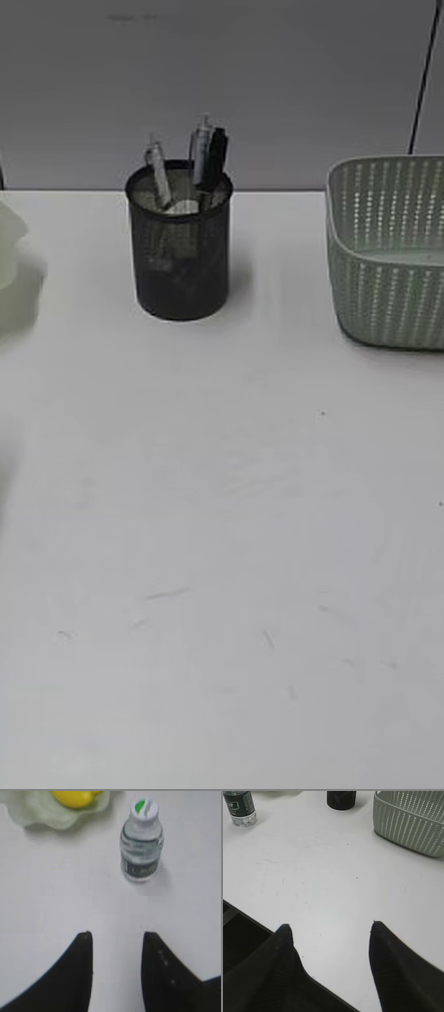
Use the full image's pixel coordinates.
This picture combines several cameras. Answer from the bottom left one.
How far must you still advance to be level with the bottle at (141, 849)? 0.245 m
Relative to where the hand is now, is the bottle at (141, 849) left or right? Right
